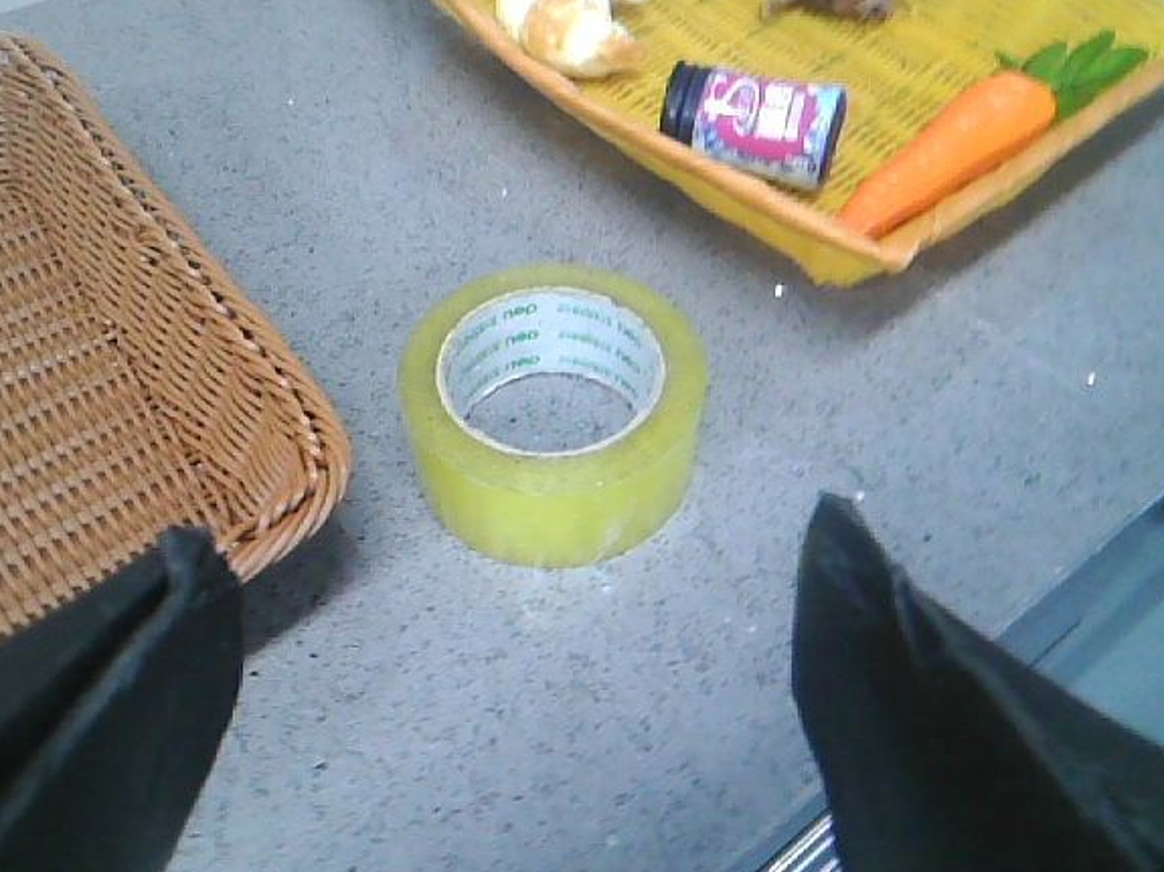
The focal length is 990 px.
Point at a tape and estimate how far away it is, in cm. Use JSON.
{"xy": [577, 506], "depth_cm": 32.6}
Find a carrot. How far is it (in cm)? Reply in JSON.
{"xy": [996, 116], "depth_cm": 44.9}
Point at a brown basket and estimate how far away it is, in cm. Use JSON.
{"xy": [98, 395], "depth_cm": 39.6}
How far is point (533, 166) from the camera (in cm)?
50.7
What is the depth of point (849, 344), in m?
0.421
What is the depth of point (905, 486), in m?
0.374
